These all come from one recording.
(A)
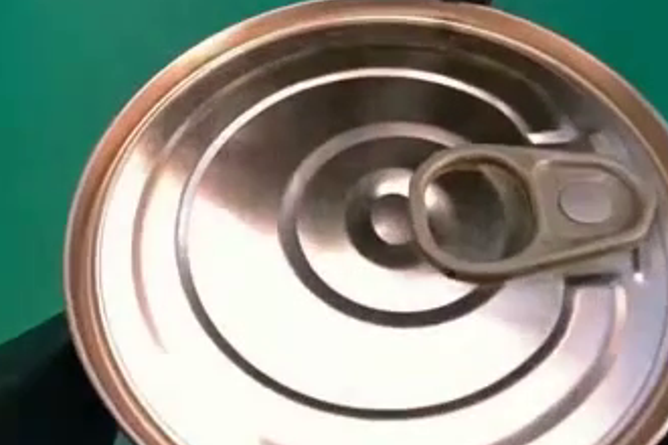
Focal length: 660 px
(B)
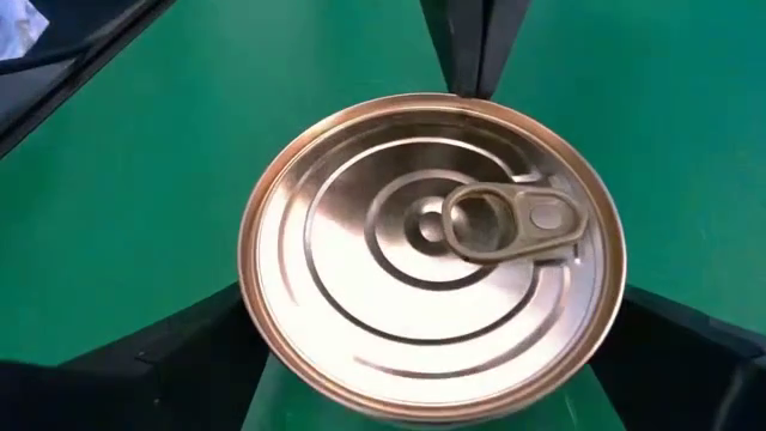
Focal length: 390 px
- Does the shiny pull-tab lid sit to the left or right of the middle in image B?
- Right
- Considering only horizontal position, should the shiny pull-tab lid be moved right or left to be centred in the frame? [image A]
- Left
